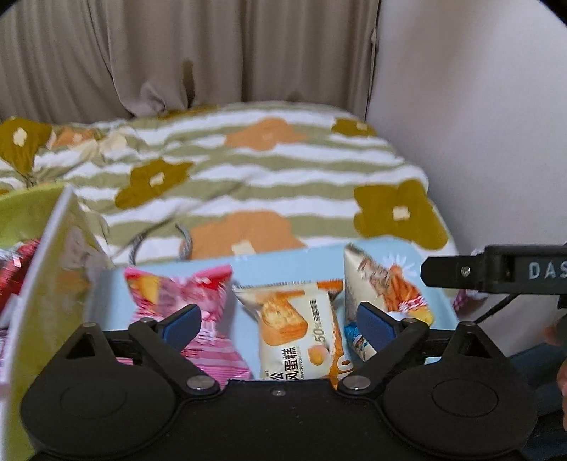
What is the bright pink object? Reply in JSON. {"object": "packet"}
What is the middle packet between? It is between a pink packet on its left and a tan and white packet on its right.
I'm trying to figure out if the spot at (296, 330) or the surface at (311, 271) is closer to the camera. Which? spot at (296, 330)
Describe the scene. Three colourful packets lie on a light blue surface, with an open box holding more items at the left edge. Behind them is a striped cloth with star shapes, and a curtain hangs at the back. Black parts of the gripper fill the bottom and reach in from the right.
